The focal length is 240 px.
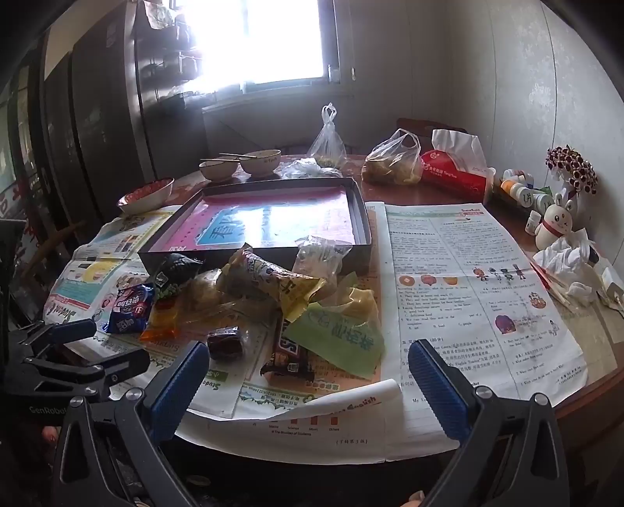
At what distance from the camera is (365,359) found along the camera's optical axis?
17.9cm

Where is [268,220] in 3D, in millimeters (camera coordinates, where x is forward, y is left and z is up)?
(358, 62, 80)

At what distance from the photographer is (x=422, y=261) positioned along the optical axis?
0.919 ft

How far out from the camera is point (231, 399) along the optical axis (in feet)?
0.52

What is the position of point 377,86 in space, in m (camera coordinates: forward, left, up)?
(1.022, -0.391, 1.066)

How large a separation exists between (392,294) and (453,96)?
1472 mm

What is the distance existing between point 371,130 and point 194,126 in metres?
1.04

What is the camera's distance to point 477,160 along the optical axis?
1.270ft

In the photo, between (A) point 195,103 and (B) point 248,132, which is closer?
(A) point 195,103

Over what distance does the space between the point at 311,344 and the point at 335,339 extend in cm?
2.0

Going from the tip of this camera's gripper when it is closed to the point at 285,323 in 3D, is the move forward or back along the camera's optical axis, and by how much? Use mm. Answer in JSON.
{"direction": "forward", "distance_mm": 69}

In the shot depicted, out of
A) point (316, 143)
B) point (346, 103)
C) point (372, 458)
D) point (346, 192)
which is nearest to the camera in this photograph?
point (372, 458)

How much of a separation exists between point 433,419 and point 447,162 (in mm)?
522

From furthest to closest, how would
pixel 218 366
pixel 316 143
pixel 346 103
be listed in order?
pixel 346 103, pixel 316 143, pixel 218 366

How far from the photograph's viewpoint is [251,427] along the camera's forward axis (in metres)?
0.14

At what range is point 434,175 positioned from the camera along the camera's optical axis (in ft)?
1.53

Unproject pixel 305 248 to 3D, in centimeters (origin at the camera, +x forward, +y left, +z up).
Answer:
(22.1, 0.3, 2.3)

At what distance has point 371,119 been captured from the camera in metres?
1.15

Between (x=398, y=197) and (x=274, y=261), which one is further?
(x=398, y=197)

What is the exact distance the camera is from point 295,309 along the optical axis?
17.3 cm

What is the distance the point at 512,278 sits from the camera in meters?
0.24

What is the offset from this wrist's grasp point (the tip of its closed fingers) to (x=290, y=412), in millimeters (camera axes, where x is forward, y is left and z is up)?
(6, 13, -53)

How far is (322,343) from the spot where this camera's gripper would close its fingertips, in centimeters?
6.0

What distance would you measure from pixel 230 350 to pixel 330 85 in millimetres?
1441

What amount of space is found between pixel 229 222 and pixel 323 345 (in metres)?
0.27

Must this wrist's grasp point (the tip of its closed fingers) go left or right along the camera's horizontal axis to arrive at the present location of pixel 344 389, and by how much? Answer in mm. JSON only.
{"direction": "right", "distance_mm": 26}

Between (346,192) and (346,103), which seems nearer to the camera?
(346,192)
